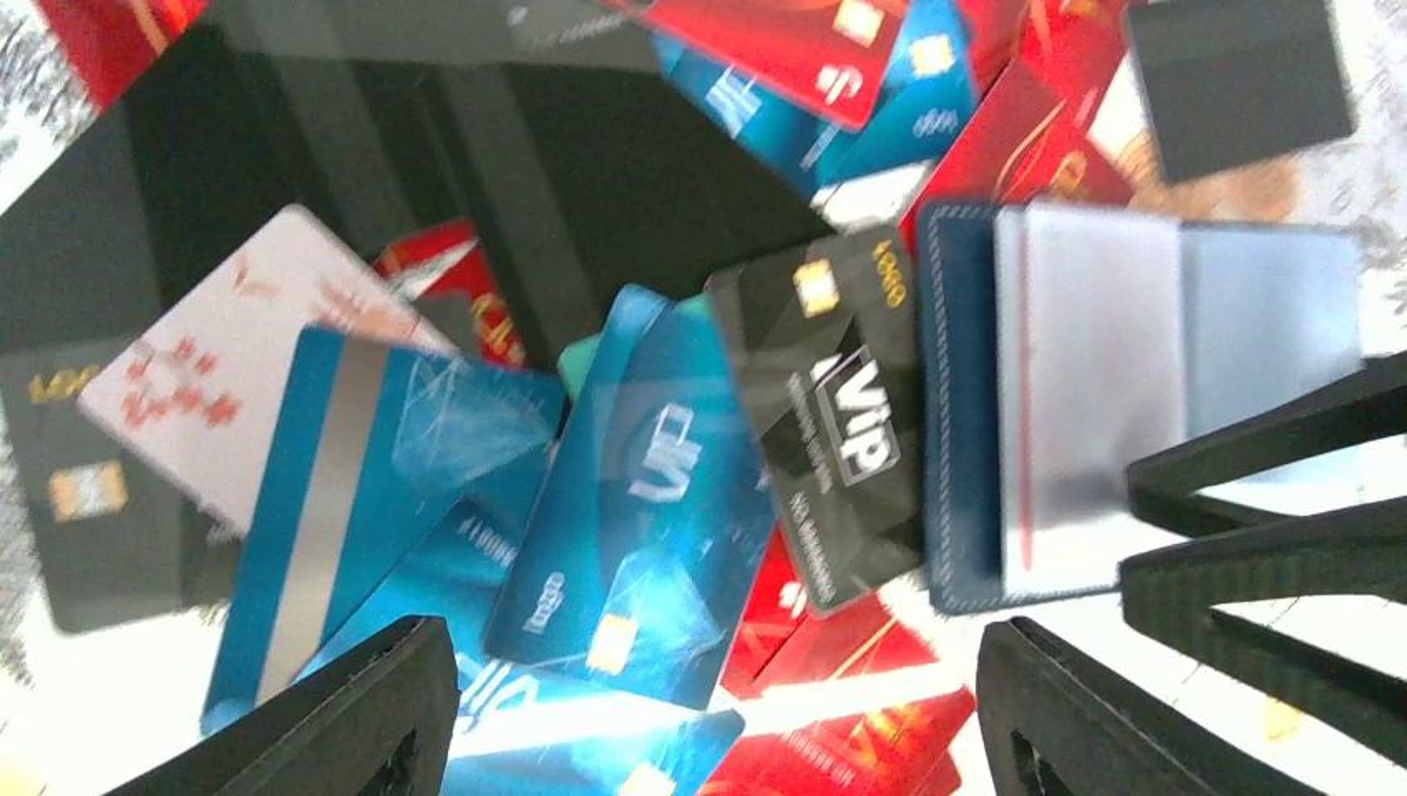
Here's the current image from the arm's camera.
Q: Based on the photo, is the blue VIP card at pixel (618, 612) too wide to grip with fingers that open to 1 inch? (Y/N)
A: Y
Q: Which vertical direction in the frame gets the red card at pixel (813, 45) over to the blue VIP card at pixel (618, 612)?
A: down
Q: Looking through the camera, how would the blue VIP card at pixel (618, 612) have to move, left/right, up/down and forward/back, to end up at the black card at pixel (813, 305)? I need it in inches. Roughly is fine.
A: 2 right / 3 up / 1 forward
